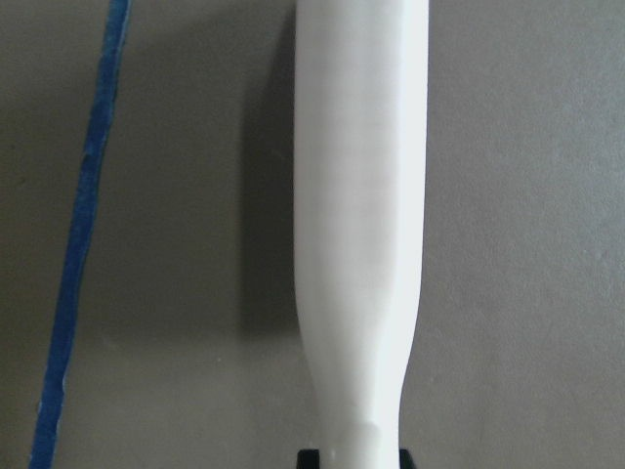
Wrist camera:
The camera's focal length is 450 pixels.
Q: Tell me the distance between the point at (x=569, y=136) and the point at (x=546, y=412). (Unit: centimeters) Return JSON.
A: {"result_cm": 12.3}
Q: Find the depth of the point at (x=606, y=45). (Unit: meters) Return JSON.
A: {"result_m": 0.197}
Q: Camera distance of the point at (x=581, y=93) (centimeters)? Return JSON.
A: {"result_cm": 19.7}
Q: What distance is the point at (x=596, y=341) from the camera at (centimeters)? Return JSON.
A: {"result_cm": 19.9}
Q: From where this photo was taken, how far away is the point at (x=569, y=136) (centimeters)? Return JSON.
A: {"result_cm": 19.8}
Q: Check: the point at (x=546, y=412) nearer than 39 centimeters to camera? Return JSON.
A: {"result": true}
